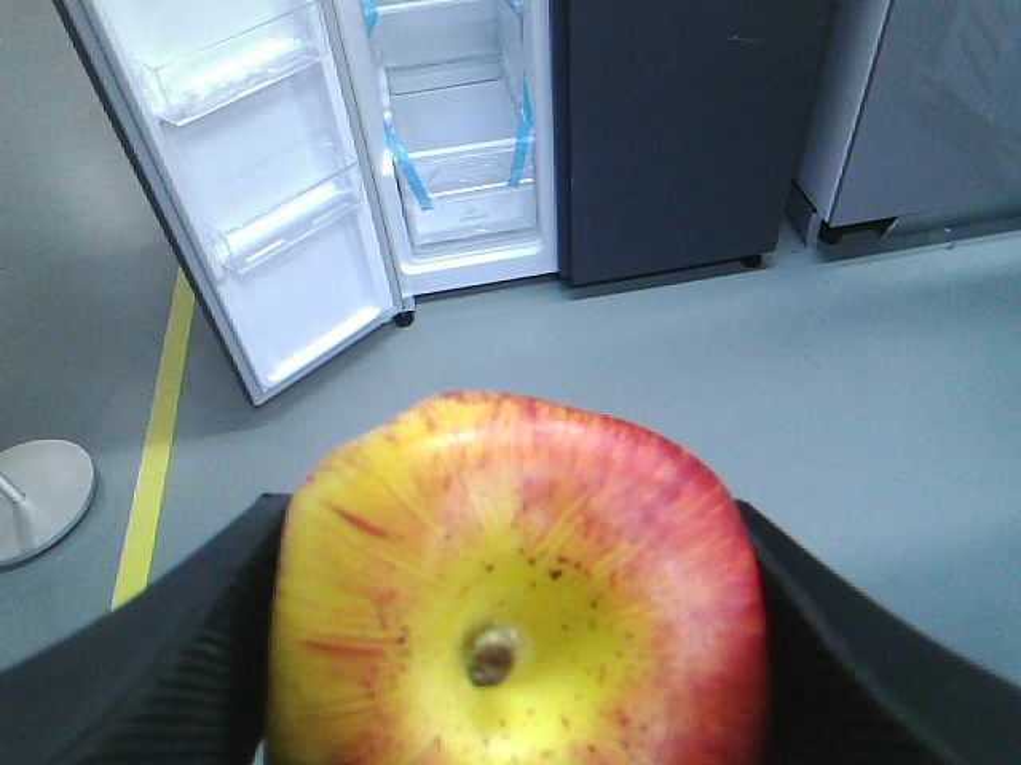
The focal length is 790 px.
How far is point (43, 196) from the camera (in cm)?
223.4
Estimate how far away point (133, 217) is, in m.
2.117
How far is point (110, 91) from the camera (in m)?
1.064
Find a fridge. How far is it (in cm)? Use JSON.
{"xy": [342, 158], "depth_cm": 137.1}
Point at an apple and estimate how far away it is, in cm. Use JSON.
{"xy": [519, 577], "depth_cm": 9.4}
